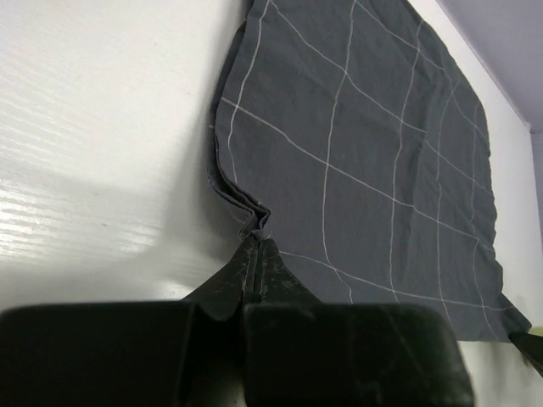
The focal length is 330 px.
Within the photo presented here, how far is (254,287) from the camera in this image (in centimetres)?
9.0

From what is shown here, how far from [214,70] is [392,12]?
0.864 ft

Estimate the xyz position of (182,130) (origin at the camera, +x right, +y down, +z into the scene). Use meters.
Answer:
(-0.053, -0.046, 0.193)

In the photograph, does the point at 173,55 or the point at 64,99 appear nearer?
the point at 64,99

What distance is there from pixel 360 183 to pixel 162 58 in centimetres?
18.4

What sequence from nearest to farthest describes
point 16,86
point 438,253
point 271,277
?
point 271,277, point 16,86, point 438,253

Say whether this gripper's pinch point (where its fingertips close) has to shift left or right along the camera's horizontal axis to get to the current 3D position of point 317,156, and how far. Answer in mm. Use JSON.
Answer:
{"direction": "right", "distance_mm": 40}

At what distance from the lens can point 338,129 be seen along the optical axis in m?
0.28

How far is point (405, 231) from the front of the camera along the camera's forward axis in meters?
0.32

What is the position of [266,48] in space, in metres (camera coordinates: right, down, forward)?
(-0.005, -0.117, 0.241)

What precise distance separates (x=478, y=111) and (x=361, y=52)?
0.982 feet

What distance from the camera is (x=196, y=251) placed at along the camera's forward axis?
0.606 feet

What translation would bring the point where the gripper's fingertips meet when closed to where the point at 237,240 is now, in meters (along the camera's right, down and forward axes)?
(-0.016, 0.003, 0.053)

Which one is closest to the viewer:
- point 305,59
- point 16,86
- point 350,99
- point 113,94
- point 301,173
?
point 16,86

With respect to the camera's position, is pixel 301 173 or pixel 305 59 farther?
pixel 305 59

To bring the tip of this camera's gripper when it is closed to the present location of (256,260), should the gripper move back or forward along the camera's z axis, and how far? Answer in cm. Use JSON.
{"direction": "back", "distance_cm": 3.6}

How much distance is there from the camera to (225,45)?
0.22m

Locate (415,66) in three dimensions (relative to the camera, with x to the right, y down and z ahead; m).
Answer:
(0.164, -0.165, 0.382)

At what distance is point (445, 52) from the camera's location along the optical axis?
1.465 ft

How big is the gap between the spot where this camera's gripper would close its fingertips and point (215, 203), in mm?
59

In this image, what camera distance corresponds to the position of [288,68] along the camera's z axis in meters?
0.25

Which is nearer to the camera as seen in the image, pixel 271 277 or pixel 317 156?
pixel 271 277

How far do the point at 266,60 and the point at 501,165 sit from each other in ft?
1.78

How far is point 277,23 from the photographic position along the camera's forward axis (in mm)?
253

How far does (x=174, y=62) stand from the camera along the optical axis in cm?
19.6

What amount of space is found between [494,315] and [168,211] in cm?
44.2

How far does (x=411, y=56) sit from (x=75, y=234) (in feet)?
1.27
